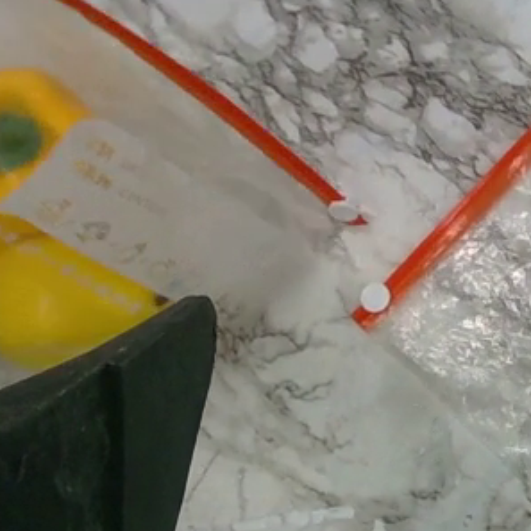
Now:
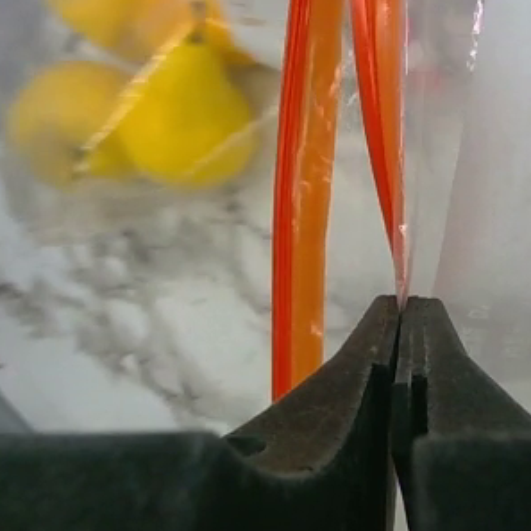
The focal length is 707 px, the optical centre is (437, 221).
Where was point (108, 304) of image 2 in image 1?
out of view
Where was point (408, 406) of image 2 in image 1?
on the gripper
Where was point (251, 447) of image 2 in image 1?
on the gripper
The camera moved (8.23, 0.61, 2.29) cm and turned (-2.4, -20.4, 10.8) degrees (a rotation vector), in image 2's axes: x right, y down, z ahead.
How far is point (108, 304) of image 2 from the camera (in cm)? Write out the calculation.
Match in image 1: out of view, so can't triangulate
Depth by eye ≈ 45.7 cm
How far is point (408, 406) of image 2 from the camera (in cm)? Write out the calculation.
Match in image 1: it moves with the camera, so can't triangulate
Depth by eye ≈ 9.0 cm
